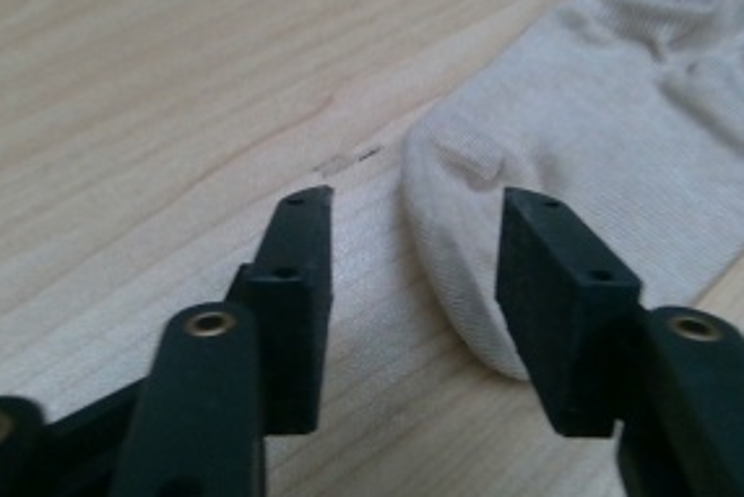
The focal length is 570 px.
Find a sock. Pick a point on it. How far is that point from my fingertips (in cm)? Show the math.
Where the fingertips would meet: pixel (410, 240), depth: about 11.4 cm
Sock: pixel (667, 105), depth: about 16.3 cm
Forward = object depth - fingertip depth = 16.3 - 11.4 = 4.9 cm
Right of the fingertips: about 7.9 cm
Down from the fingertips: about -3.6 cm
Straight-line distance = sqrt(forward^2 + right^2 + down^2) = sqrt(4.9^2 + 7.9^2 + (-3.6)^2) = 10.0 cm
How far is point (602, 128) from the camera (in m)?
0.157
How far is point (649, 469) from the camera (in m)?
0.063
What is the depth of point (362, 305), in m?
0.127
